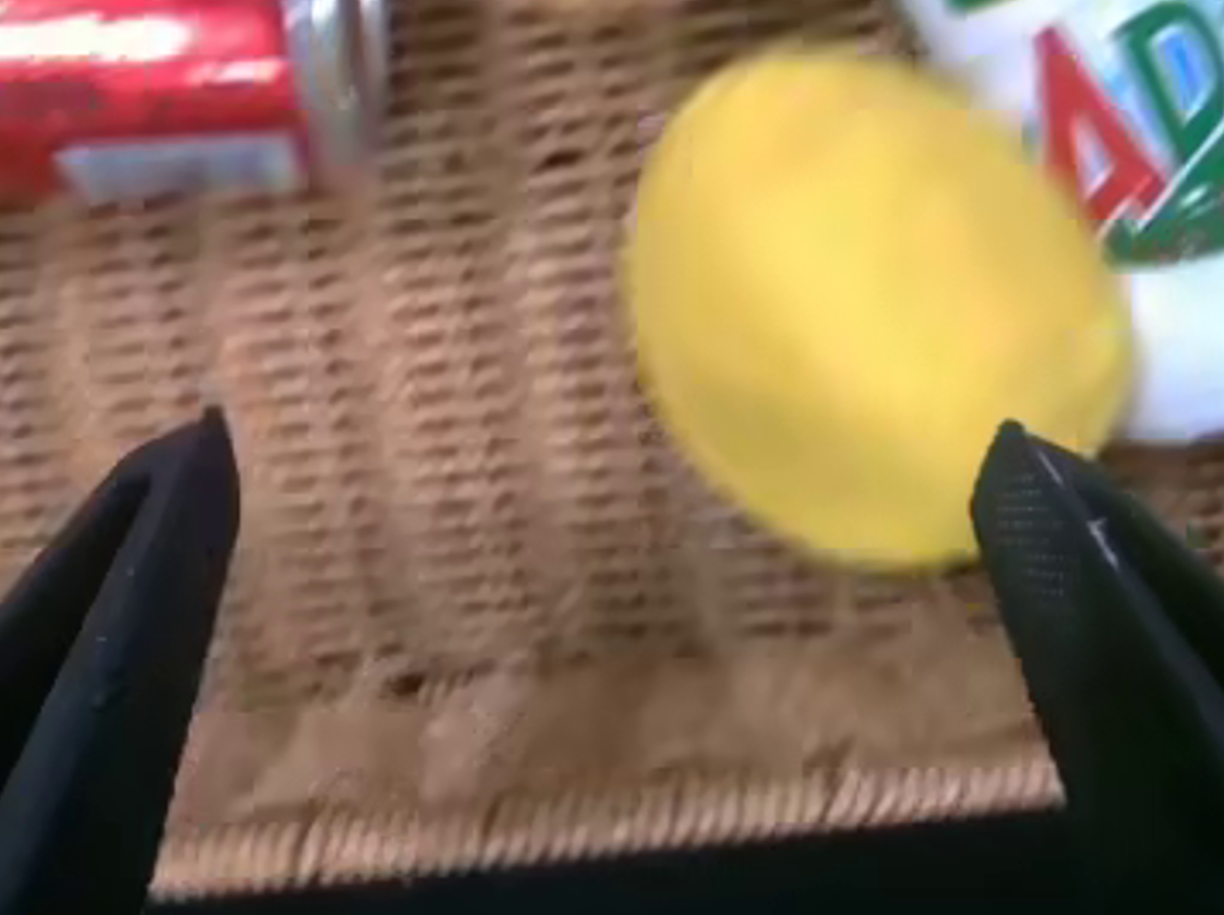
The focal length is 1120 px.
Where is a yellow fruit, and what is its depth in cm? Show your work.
Pixel: (876, 296)
Endpoints: (687, 455), (1027, 156)
Apparent size = sqrt((1027 - 687)**2 + (455 - 156)**2) = 453 px
Actual size ~ 6.3 cm
Distance from the camera = focal length * actual size / apparent size = 1120 * 6.3 / 453 = 15.6 cm
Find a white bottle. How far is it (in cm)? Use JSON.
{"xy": [1112, 5], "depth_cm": 15.4}
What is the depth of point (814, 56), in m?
0.159
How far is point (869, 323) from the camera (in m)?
0.145
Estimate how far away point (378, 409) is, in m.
0.215
